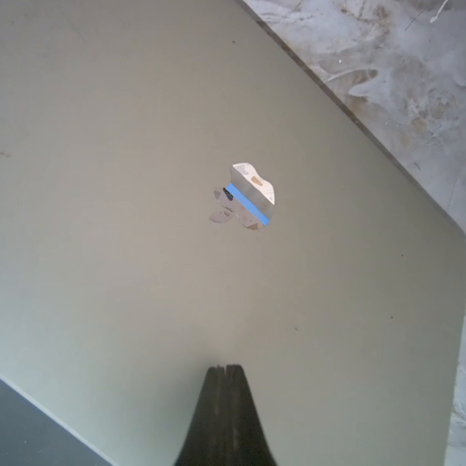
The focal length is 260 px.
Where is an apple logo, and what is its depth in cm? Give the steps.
Position in the image: (245, 199)
Edges: (239, 221), (251, 164)
Apparent size = sqrt((251 - 239)**2 + (221 - 164)**2) = 58 px
Actual size ~ 2.7 cm
Distance = focal length * actual size / apparent size = 260 * 2.7 / 58 = 12.1 cm
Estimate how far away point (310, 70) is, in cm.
18.7
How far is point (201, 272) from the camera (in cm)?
10.0
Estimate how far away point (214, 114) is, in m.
0.123
